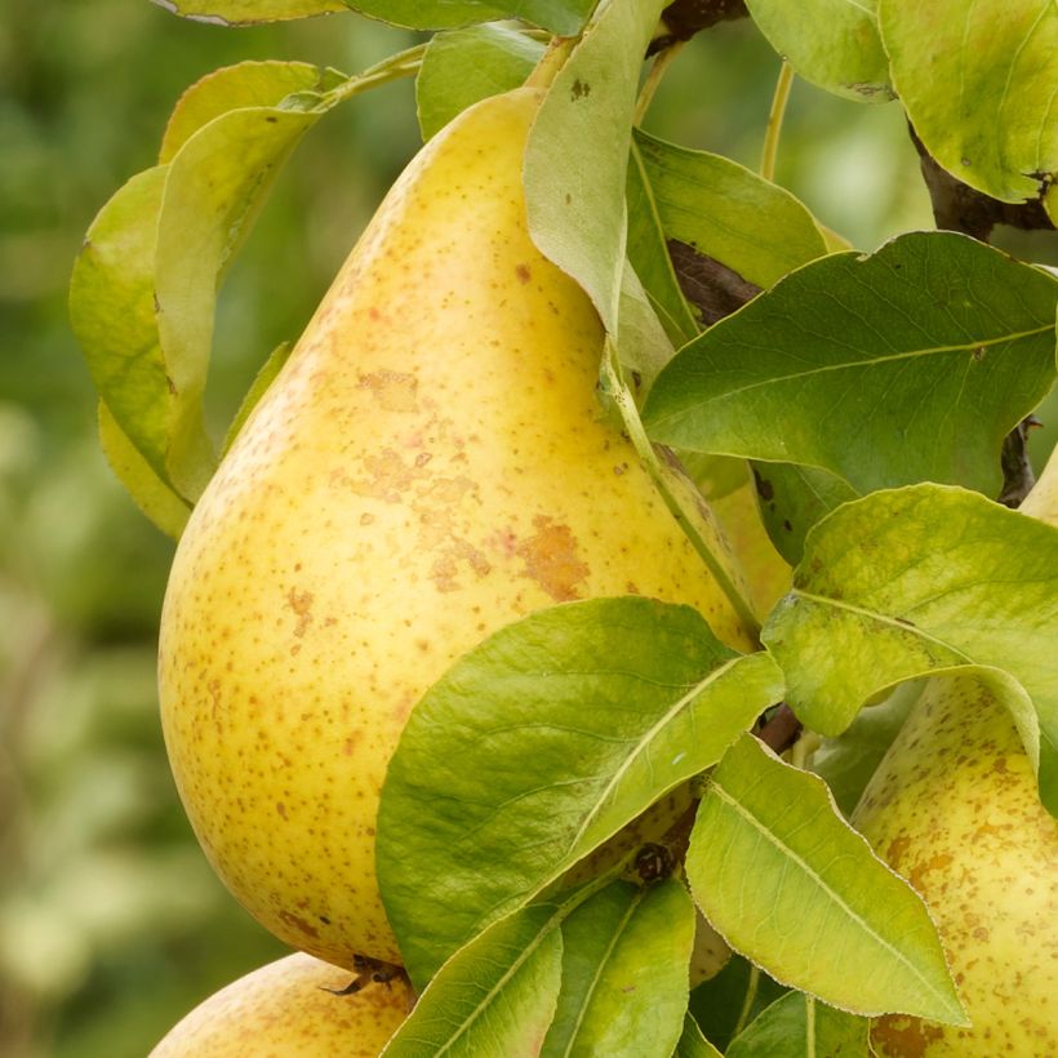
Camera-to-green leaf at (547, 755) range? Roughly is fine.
35 cm
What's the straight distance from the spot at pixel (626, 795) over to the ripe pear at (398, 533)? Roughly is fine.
5 cm
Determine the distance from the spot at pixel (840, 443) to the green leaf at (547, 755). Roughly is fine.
7 cm
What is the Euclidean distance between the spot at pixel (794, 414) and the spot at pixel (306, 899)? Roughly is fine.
9 cm
